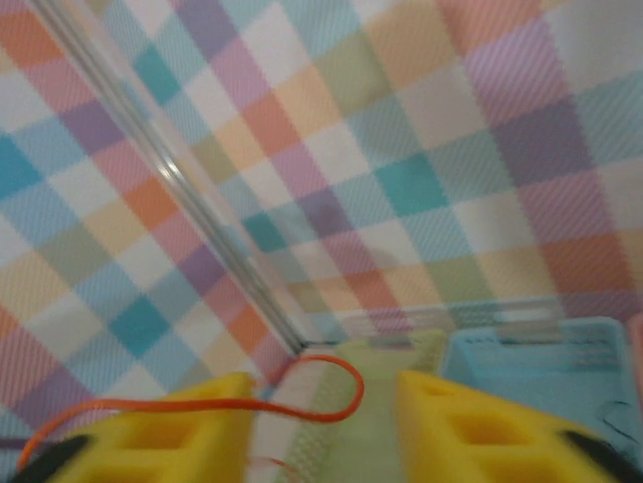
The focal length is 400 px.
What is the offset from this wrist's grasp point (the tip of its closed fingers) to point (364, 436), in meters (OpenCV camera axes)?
(0.073, 0.270, 0.528)

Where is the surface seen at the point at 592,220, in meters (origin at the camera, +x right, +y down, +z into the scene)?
(0.333, -0.027, 0.472)

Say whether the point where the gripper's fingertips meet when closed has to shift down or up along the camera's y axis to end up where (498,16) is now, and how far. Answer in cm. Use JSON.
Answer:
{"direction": "up", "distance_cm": 26.8}

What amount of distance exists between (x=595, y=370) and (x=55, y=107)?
942 mm

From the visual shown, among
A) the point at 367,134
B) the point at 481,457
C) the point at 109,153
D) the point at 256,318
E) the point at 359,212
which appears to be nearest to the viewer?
the point at 481,457

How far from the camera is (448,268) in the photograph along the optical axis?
624 mm

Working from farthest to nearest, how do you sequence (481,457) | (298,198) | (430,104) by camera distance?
(298,198) > (430,104) > (481,457)

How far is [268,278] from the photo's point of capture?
2.956 ft

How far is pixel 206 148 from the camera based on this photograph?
0.752 m

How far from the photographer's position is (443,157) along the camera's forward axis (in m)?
0.522

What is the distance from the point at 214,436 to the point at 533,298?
0.612 meters

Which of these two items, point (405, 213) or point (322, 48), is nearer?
point (322, 48)

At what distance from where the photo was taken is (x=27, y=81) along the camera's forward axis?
67.8 cm

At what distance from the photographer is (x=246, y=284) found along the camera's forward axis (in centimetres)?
91.9

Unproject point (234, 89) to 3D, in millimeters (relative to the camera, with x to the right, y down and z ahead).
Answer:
(-132, -247, 633)

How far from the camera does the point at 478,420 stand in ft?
0.233

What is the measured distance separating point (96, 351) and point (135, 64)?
0.518 m

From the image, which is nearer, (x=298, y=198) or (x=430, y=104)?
(x=430, y=104)

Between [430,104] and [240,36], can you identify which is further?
[240,36]

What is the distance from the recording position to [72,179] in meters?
0.702

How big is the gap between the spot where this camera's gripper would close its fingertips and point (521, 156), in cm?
47.2

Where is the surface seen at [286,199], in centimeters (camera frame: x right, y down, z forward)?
(-5.5, -7.9, 72.2)

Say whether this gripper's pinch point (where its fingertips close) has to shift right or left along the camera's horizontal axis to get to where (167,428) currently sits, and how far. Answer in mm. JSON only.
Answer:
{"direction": "left", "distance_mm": 29}

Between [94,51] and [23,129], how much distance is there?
0.202m

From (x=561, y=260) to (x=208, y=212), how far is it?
25.96 inches

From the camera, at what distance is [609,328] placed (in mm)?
463

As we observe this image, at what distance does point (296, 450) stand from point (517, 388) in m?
0.327
